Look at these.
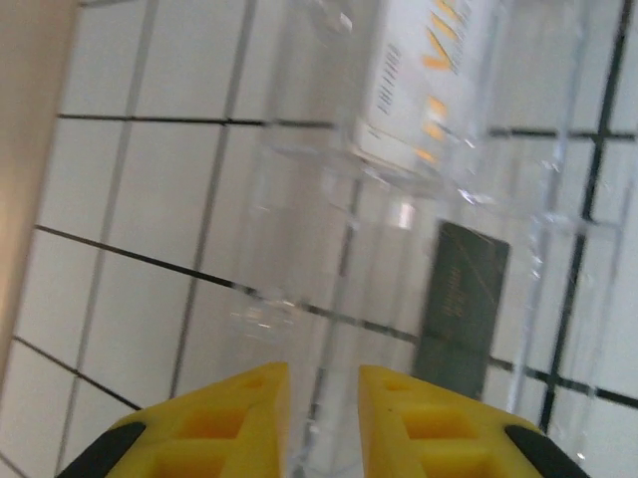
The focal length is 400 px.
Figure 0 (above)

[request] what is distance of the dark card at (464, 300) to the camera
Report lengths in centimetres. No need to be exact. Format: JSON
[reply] {"result_cm": 12}
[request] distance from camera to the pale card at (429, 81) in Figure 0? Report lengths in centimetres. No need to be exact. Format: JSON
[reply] {"result_cm": 11}
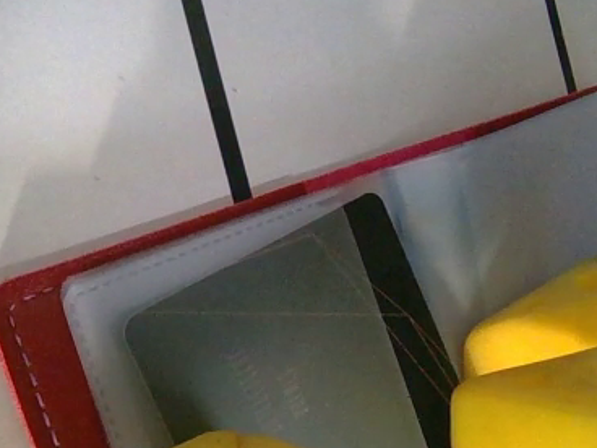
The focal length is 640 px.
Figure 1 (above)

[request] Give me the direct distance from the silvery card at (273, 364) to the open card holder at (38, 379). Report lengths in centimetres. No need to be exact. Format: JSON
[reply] {"result_cm": 4}
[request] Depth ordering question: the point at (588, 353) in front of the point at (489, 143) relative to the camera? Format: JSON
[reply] {"result": true}
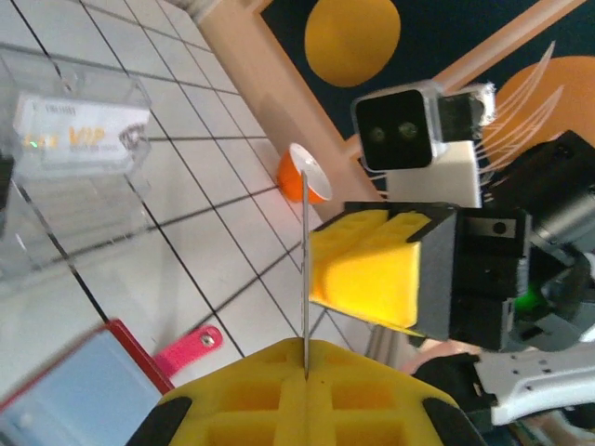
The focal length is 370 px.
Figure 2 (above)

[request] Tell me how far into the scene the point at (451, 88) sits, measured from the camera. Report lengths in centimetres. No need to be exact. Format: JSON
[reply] {"result_cm": 64}
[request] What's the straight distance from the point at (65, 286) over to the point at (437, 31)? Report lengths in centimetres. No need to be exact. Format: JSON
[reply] {"result_cm": 67}
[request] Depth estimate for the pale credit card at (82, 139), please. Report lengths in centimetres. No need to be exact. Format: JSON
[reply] {"result_cm": 24}
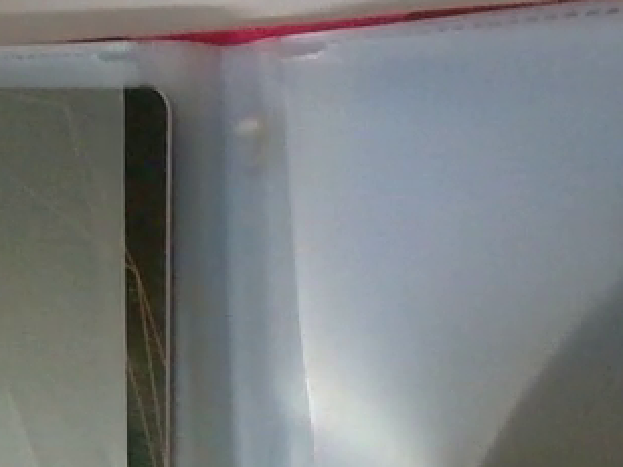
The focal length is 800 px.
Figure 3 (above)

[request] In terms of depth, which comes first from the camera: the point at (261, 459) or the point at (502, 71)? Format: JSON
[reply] {"result": "point at (502, 71)"}
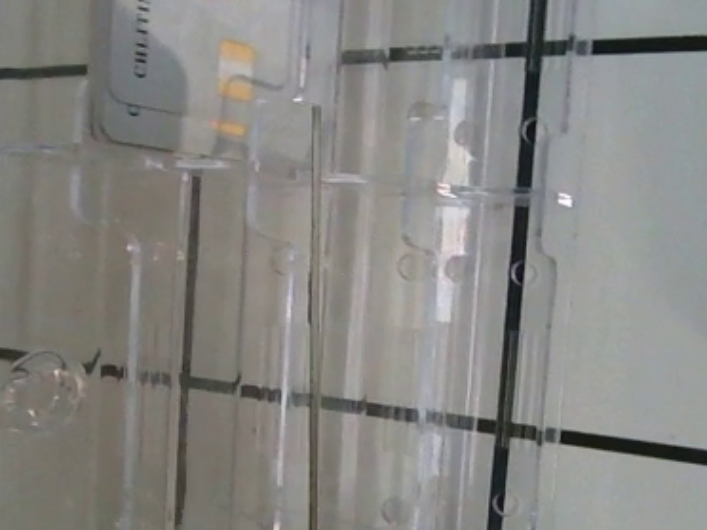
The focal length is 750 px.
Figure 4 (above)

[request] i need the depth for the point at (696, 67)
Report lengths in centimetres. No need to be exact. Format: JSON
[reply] {"result_cm": 19}
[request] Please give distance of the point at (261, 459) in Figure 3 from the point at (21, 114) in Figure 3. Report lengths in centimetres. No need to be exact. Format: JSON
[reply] {"result_cm": 6}
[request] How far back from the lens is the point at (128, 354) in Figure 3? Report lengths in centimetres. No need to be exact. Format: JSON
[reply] {"result_cm": 11}
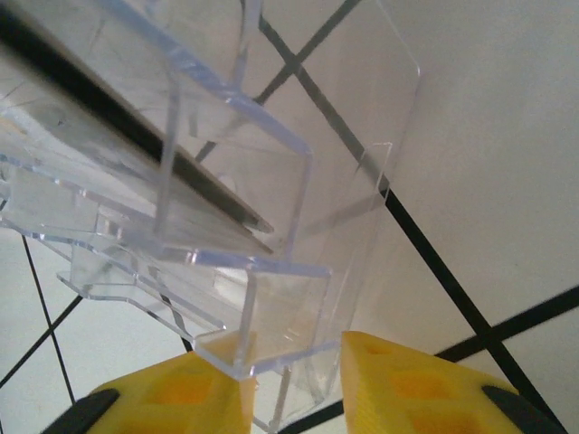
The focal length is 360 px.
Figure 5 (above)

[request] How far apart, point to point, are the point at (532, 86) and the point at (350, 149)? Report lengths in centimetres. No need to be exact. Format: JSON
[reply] {"result_cm": 5}
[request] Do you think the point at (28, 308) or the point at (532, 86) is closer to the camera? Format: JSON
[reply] {"result": "point at (532, 86)"}
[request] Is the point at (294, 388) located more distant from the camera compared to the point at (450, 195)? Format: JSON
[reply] {"result": true}
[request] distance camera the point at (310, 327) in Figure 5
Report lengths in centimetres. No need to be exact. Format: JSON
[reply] {"result_cm": 11}
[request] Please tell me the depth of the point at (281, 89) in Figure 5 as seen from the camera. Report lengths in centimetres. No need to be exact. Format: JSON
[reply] {"result_cm": 12}
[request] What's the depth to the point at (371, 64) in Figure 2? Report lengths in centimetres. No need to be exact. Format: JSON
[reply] {"result_cm": 68}
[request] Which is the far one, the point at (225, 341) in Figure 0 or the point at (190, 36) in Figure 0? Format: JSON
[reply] {"result": "point at (190, 36) in Figure 0"}
